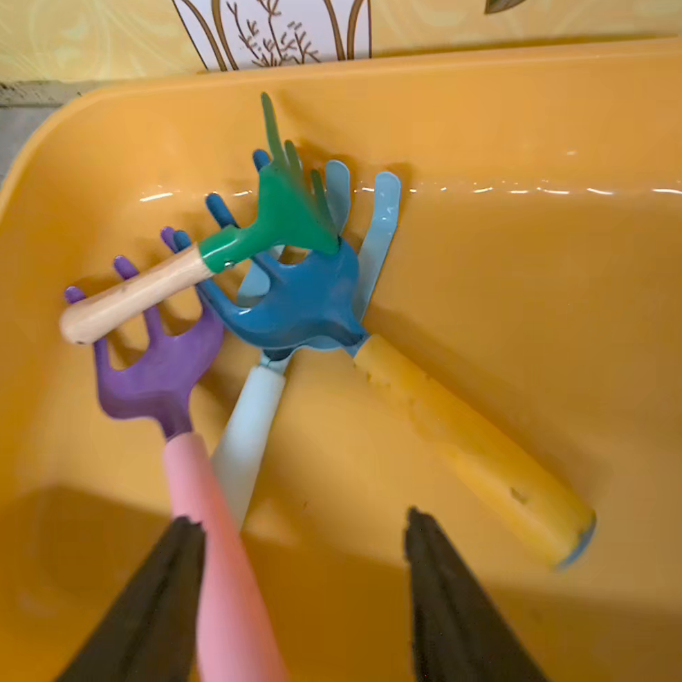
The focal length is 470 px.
Determine whether the pink handle seen at (240, 658) is within 20 centimetres of the end-effector fingertips.
Yes

